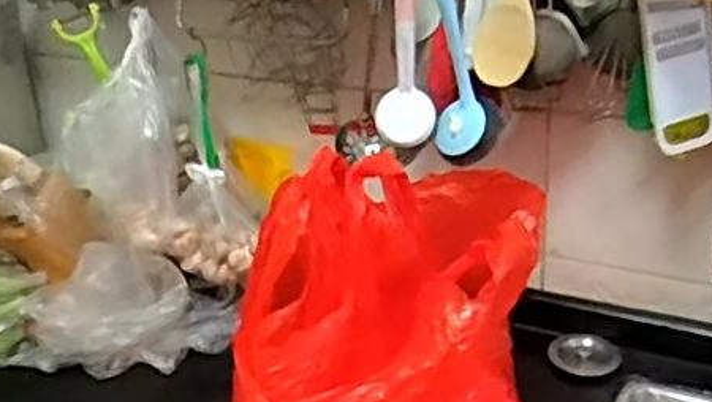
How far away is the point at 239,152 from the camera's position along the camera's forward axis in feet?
4.436

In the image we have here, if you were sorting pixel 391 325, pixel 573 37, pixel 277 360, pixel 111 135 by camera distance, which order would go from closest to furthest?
1. pixel 277 360
2. pixel 391 325
3. pixel 573 37
4. pixel 111 135

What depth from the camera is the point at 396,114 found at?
3.549 ft

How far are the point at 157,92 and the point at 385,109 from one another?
1.111 ft

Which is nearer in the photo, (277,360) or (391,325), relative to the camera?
(277,360)

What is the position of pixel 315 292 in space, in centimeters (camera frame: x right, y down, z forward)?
(-3.7, 8.3, 83.8)

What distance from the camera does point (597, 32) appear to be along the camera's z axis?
1.106m

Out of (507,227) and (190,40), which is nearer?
(507,227)

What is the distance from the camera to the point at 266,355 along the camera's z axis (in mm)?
781

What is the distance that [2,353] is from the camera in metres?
1.246

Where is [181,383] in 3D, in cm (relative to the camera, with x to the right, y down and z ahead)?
(-24.0, 25.1, 126.3)

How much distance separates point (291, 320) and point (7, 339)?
1.952 ft

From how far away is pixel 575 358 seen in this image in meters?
1.227

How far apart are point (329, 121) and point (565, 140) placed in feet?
1.063

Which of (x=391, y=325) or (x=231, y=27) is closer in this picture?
(x=391, y=325)

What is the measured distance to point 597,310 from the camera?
4.177ft

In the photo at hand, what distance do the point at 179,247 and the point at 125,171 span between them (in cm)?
12.5

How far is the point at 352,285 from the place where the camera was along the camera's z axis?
2.777 feet

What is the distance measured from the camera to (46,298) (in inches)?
48.53

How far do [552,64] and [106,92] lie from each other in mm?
573

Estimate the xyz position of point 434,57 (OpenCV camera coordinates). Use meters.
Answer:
(0.092, -0.168, 1.083)

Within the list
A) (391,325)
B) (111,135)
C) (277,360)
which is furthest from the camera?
(111,135)

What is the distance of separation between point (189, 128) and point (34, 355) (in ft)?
1.238
